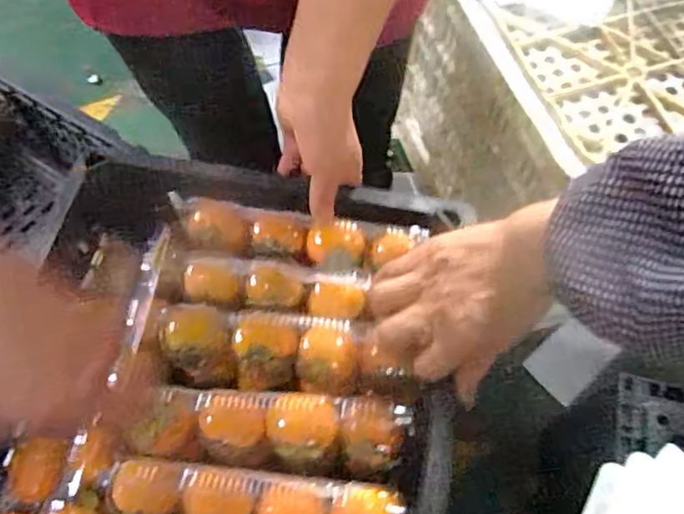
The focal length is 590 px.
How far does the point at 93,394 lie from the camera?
474 mm

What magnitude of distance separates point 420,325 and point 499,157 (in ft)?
0.912

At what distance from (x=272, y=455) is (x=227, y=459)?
33 mm

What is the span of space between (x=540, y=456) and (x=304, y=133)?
0.448 m

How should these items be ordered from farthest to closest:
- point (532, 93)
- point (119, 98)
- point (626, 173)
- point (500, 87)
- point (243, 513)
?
point (119, 98)
point (500, 87)
point (532, 93)
point (243, 513)
point (626, 173)

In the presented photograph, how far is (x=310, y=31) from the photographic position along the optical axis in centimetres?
39.7

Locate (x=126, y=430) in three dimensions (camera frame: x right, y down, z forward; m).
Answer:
(-0.167, 0.135, 0.454)

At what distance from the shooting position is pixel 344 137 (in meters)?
0.441

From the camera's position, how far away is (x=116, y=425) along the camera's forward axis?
455 millimetres

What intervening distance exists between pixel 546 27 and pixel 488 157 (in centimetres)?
14.1

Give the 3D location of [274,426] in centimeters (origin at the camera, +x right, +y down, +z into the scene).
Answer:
(-5.0, 12.5, 43.3)

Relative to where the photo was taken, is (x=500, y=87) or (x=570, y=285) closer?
(x=570, y=285)

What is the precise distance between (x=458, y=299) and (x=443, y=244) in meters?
0.038

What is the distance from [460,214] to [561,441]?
0.326 meters

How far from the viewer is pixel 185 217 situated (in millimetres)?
520

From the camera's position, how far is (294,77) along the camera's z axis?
1.377 ft

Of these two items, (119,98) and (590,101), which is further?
(119,98)

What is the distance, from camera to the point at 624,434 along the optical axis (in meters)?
0.471

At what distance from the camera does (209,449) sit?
426 mm

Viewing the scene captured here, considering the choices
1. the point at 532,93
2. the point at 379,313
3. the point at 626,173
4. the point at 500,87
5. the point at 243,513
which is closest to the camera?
the point at 626,173

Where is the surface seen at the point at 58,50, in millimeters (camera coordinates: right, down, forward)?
(-448, -327, 928)

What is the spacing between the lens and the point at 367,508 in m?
0.407

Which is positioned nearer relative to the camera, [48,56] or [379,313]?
[379,313]
